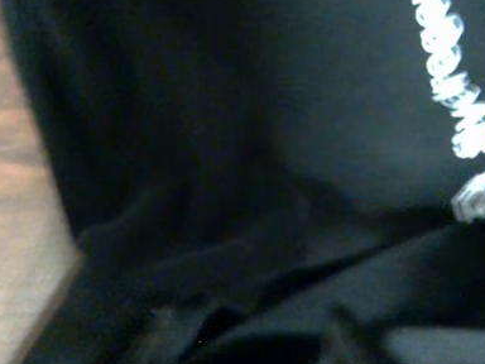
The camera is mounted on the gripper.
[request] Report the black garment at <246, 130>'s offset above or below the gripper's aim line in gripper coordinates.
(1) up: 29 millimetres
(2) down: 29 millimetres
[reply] (1) up: 29 millimetres
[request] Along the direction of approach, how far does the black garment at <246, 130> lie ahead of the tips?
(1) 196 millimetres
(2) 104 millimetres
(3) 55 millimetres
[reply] (3) 55 millimetres
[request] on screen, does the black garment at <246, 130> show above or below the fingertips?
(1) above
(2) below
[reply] (1) above
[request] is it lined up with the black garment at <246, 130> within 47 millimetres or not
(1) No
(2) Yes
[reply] (2) Yes
